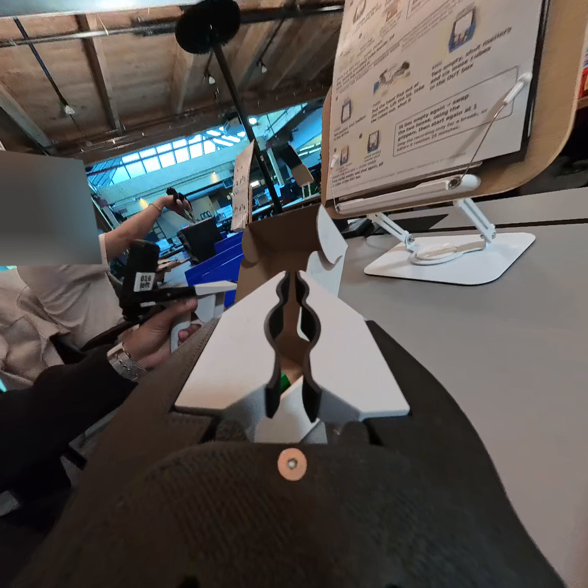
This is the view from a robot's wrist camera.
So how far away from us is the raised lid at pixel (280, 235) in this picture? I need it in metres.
roughly 0.298 m

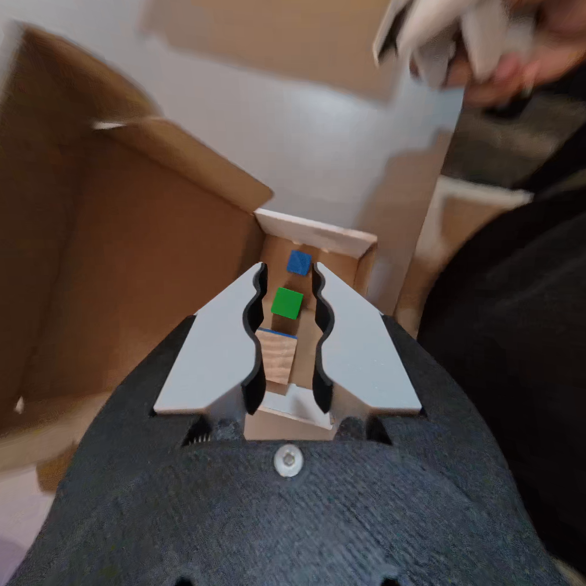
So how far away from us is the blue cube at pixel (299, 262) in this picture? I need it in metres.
roughly 0.233 m

